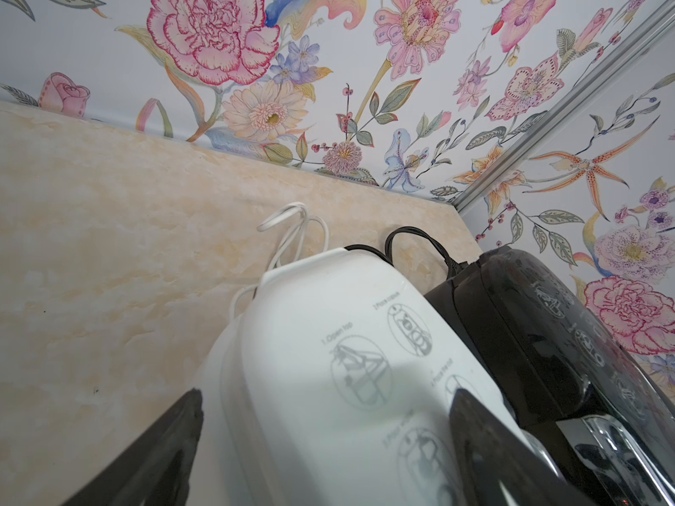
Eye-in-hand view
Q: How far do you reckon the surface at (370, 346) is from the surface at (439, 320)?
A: 4.1 centimeters.
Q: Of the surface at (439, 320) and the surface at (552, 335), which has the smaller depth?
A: The surface at (439, 320).
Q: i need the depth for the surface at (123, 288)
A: 28.2 centimeters.
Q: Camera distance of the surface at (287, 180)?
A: 51.4 centimeters.
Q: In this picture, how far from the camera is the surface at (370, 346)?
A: 10.2 centimeters.
